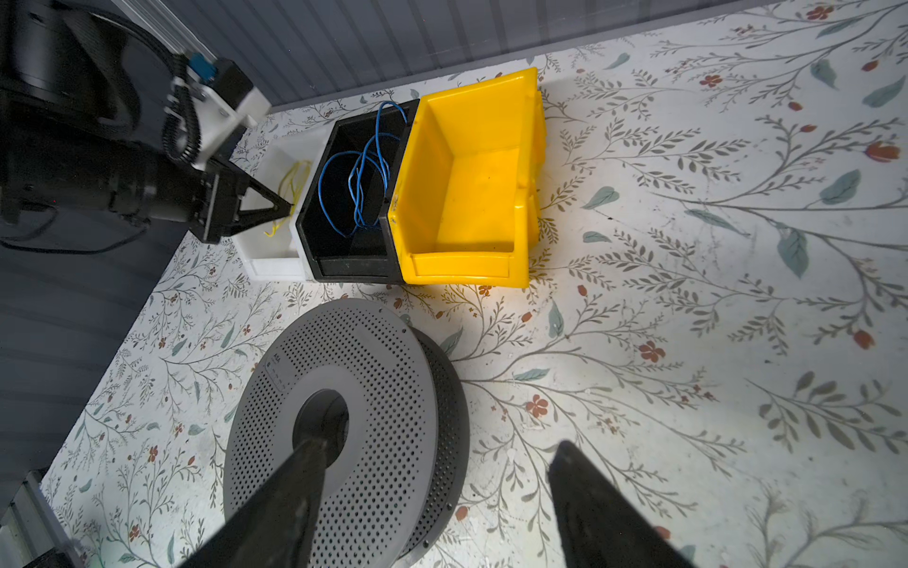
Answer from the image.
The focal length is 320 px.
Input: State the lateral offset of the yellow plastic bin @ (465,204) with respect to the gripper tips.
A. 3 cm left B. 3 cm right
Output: B.
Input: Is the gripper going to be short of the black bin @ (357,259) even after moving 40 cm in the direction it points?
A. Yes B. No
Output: B.
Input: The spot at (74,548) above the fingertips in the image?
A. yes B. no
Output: B.
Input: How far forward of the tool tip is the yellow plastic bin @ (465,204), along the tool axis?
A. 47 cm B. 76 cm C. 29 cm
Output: C.
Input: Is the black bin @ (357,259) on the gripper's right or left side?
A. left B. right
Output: A.
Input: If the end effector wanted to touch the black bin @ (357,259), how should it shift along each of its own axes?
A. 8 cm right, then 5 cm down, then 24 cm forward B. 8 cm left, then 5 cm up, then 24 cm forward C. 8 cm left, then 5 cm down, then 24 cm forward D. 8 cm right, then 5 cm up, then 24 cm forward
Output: C.
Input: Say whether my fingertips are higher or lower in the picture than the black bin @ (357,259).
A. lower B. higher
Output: A.
